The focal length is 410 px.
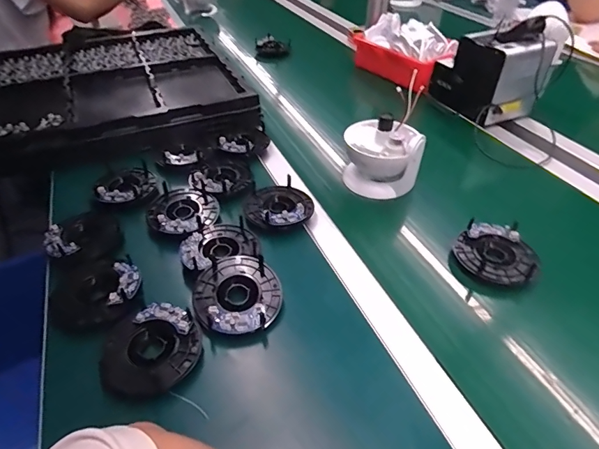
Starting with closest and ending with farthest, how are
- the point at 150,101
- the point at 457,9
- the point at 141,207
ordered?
the point at 141,207 → the point at 150,101 → the point at 457,9

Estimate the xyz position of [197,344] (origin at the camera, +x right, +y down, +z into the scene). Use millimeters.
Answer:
(-110, 129, 433)

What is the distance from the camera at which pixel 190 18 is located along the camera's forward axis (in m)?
1.517

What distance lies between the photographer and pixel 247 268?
1.657 feet

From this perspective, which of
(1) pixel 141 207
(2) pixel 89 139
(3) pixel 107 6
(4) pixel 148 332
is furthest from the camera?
(3) pixel 107 6

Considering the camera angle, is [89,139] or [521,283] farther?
[89,139]

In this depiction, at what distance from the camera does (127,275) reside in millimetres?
487

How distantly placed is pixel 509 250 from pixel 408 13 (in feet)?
2.655

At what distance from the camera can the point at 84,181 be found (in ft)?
2.126

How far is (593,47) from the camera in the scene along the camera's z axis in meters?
1.152

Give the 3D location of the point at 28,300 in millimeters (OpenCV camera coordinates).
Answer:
(-513, 143, 747)

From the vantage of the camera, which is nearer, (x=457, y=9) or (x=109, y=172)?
(x=109, y=172)

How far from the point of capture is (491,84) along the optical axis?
79.2 centimetres

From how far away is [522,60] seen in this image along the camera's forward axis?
0.758 metres

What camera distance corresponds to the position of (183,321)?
44.0 cm

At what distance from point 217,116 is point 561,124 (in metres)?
1.450

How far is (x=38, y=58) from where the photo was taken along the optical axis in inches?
38.58

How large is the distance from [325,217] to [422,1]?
0.861 metres

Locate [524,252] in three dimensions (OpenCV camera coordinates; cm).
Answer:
(29.3, 3.7, 54.8)

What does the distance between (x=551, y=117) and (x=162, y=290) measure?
1675mm

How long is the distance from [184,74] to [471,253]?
2.374 feet

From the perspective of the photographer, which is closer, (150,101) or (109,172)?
(109,172)

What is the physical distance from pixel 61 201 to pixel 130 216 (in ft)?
0.427
